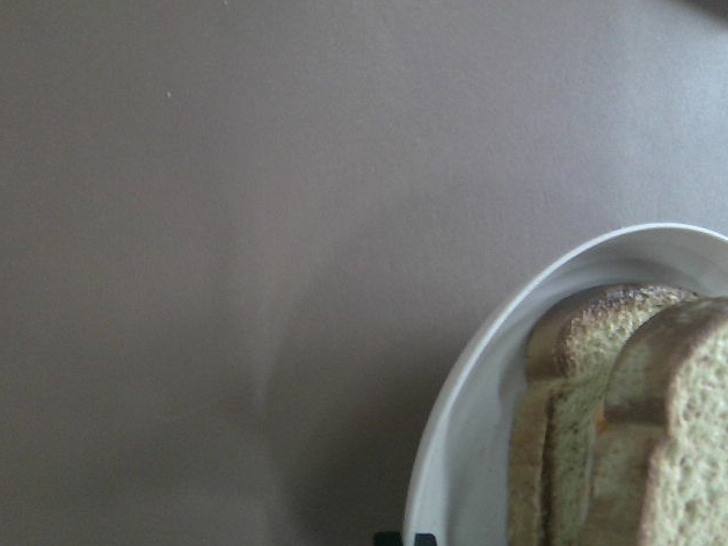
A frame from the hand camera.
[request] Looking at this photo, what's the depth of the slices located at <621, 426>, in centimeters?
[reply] 14.6cm, roughly.
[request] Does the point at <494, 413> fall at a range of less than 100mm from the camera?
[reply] no
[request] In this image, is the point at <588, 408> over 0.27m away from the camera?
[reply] no
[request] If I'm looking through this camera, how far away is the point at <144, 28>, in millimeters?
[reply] About 186mm from the camera.
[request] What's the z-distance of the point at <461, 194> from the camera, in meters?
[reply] It's 0.224m away.
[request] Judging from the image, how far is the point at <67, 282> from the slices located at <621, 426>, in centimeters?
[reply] That's roughly 17.1cm.
